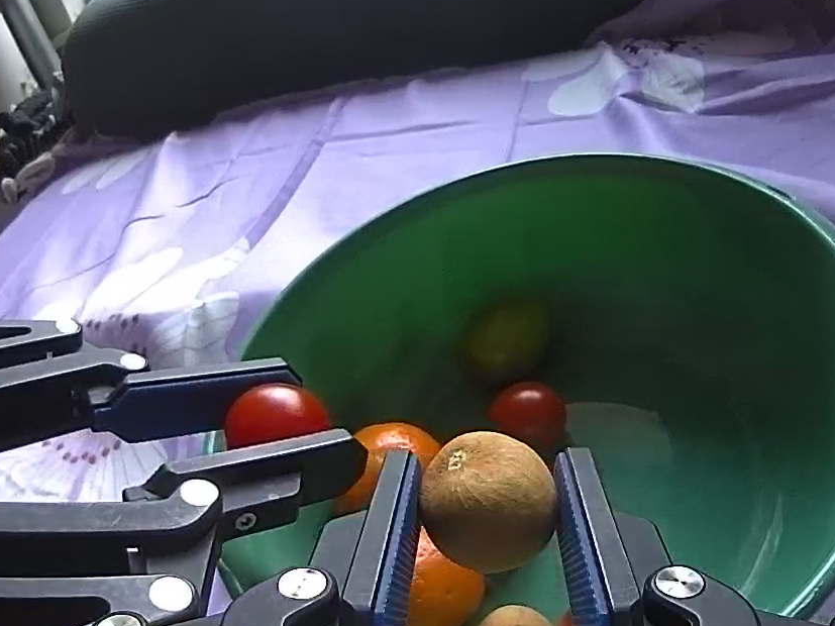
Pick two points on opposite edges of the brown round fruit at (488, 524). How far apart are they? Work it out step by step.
Actual size: about 2.8 cm
Edge pixels: (488, 431), (488, 576)
Size in pixels = 576 - 431 = 145 px
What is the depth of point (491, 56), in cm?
55.5
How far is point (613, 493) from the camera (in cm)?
21.0
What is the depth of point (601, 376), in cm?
24.9
